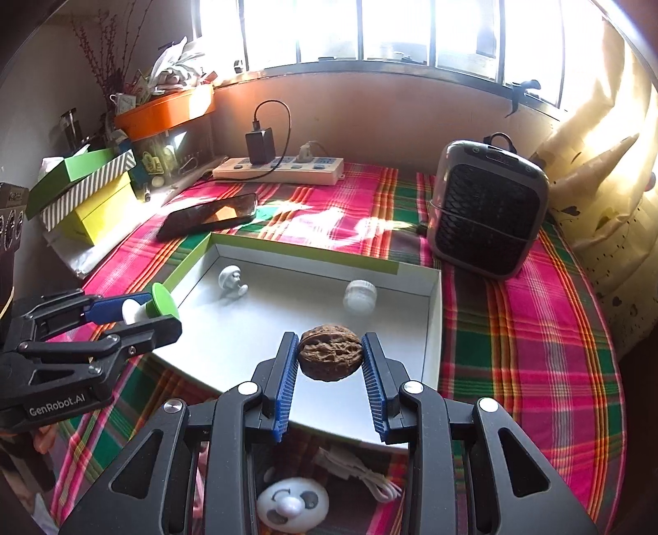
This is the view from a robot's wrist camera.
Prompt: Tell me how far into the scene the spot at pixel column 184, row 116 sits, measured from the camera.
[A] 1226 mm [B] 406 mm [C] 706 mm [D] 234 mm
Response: B

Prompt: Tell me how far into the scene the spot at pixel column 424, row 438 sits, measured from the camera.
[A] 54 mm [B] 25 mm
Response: A

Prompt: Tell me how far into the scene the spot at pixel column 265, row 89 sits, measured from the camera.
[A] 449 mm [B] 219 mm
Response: A

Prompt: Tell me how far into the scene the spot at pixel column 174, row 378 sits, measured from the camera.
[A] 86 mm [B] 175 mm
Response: B

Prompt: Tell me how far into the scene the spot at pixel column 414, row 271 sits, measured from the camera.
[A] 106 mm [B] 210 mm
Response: B

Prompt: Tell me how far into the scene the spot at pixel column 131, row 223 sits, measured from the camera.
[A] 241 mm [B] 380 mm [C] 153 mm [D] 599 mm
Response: B

